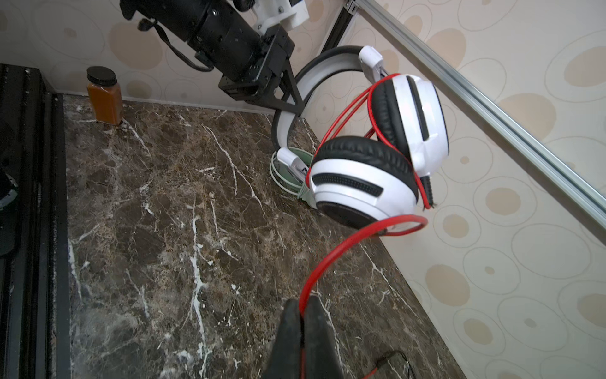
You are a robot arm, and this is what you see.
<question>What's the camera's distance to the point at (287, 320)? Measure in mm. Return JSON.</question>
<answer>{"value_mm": 77}</answer>
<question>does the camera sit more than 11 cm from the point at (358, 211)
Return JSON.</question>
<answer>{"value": true}</answer>
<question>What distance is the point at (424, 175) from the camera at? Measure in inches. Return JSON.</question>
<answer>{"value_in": 6.9}</answer>
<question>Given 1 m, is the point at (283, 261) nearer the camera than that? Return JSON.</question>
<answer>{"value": true}</answer>
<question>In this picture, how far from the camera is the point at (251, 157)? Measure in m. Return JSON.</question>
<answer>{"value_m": 0.626}</answer>
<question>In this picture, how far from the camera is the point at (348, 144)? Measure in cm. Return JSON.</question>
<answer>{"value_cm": 16.9}</answer>
